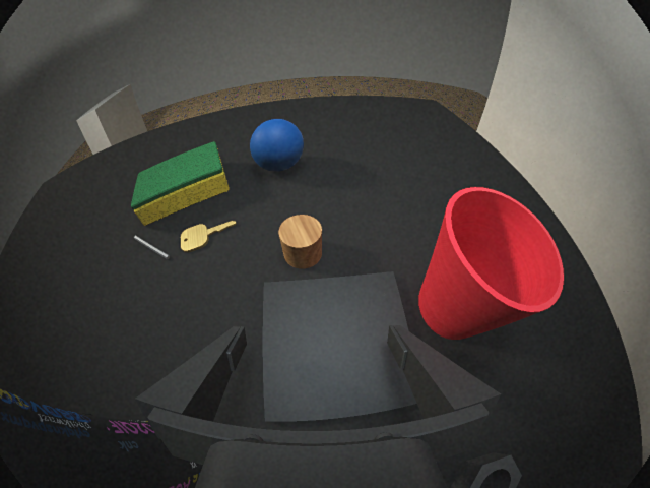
1. Measure how far the sponge seen at x=179, y=183 and the cup seen at x=497, y=258 are from each other. Reply in plain English.
roughly 0.276 m
2. At what distance from the camera does the sponge seen at x=179, y=183 appear? Reply in plain English.
Somewhere near 0.198 m.
3. How far does the camera sit from the ball seen at x=276, y=144? Reply in plain English.
About 0.210 m from the camera.
4. distance camera the tile seen at x=331, y=348
Reply in plain English.
Close to 0.137 m.
